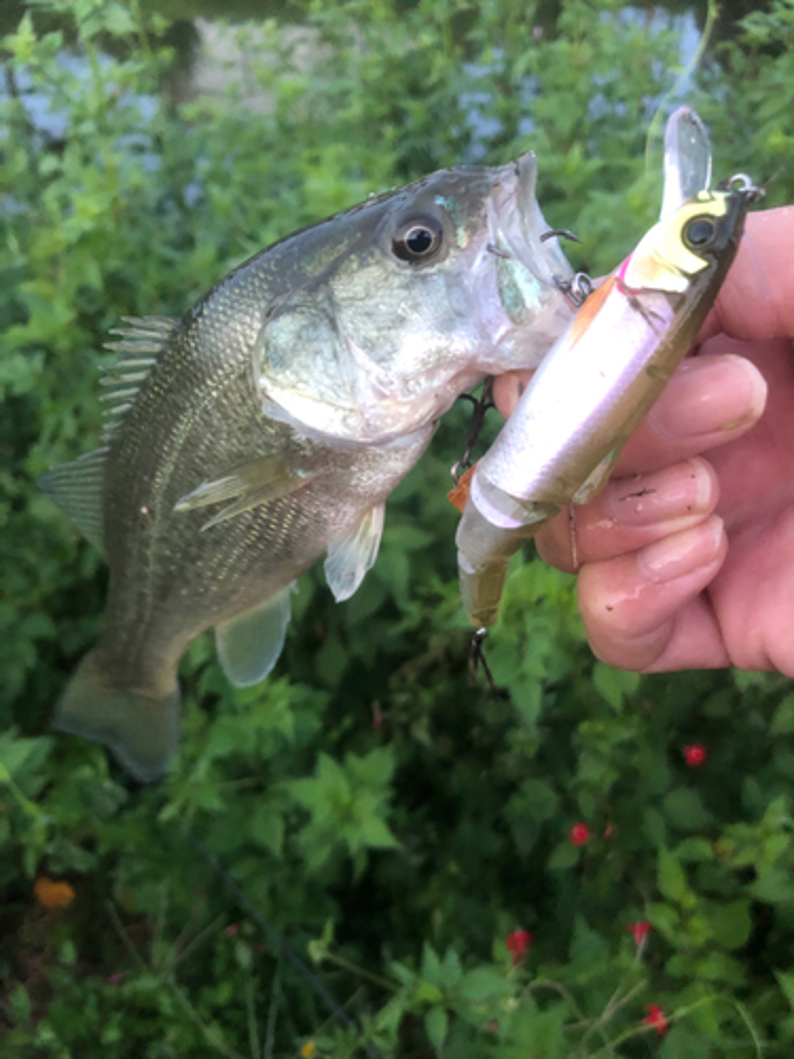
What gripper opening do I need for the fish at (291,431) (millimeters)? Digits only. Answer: 67
